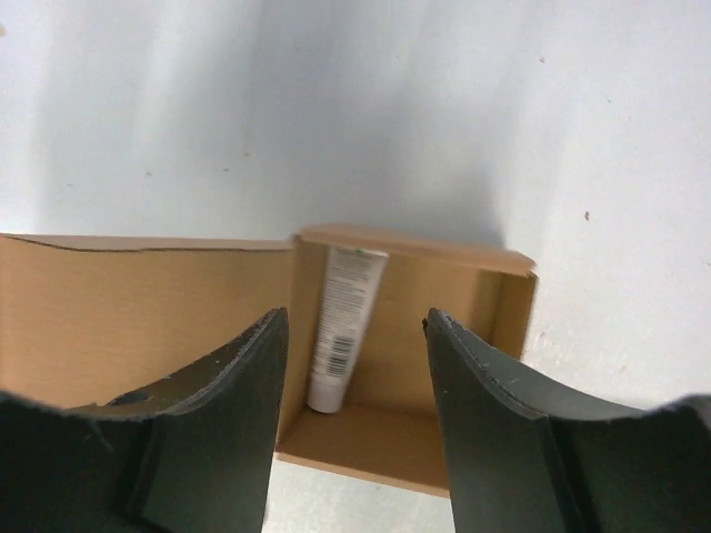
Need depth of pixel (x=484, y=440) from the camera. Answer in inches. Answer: 3.1
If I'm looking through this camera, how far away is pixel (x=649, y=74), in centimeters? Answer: 23.4
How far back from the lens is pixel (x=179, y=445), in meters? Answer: 0.063
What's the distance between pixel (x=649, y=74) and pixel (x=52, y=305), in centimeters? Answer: 29.0
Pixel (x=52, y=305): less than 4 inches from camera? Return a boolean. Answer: false
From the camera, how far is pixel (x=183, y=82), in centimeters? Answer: 26.7
